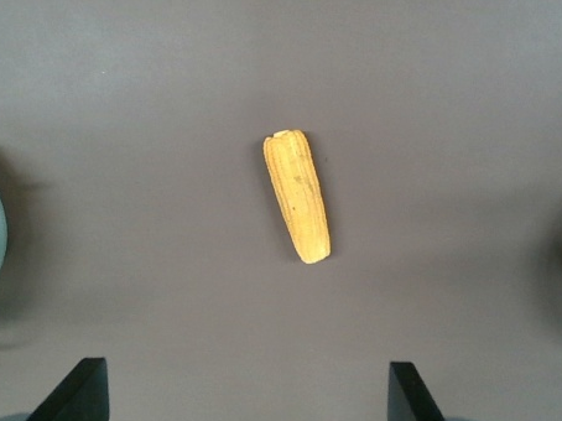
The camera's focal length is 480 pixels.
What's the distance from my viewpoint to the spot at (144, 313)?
618 mm.
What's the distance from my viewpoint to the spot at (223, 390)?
639 mm.
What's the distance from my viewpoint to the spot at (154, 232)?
594 mm.
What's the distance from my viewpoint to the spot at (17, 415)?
657 mm.
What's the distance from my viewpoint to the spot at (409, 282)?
598 mm.
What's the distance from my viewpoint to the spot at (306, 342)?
620 mm.
